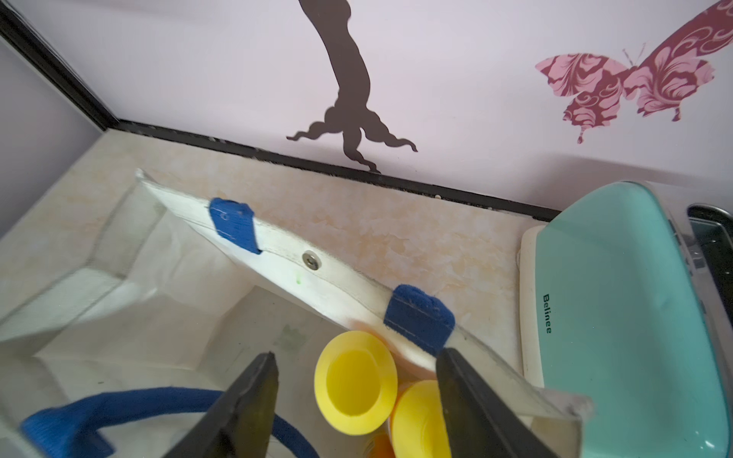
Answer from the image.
<question>Does hugging the left side of the frame give more or less clearance from the mint-green toaster than hugging the right side?</question>
<answer>More.</answer>
<question>If motion from the mint-green toaster's position to the smooth yellow cap at [349, 396]'s position continued one more equal step, would it end up to the left or right of the smooth yellow cap at [349, 396]?</question>
<answer>Left.</answer>
<question>Taking image rows numbered from the bottom, is the row of the mint-green toaster minus the row of the smooth yellow cap at [349, 396] positive or negative?</question>
<answer>Positive.</answer>
<question>Using the usual image convention with the origin at the top-left corner, which has a greater row index: the smooth yellow cap at [349, 396] or the mint-green toaster?</question>
<answer>The smooth yellow cap.</answer>
